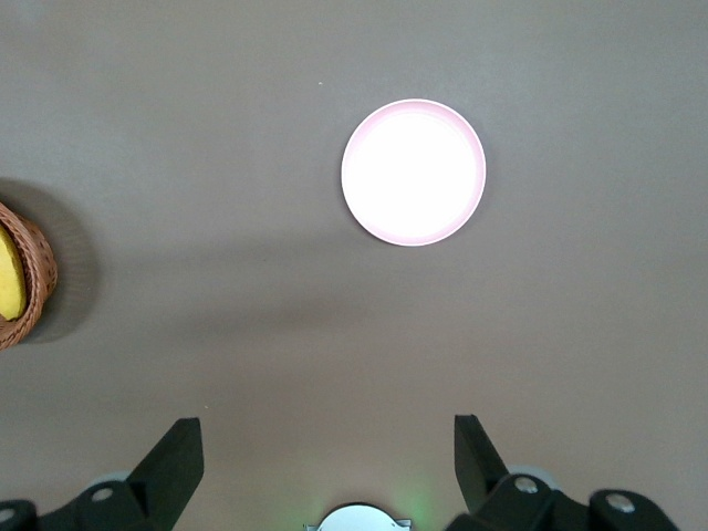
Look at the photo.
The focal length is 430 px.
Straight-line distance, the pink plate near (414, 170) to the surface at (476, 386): thirty-five centimetres.
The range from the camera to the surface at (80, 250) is sixty-four centimetres.
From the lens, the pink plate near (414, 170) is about fifty-nine centimetres away.
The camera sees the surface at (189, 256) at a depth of sixty-three centimetres.
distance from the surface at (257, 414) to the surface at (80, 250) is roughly thirty-seven centimetres
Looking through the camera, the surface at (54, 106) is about fifty-nine centimetres away.
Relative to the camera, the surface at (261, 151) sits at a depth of sixty centimetres.
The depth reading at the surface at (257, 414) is sixty-nine centimetres.
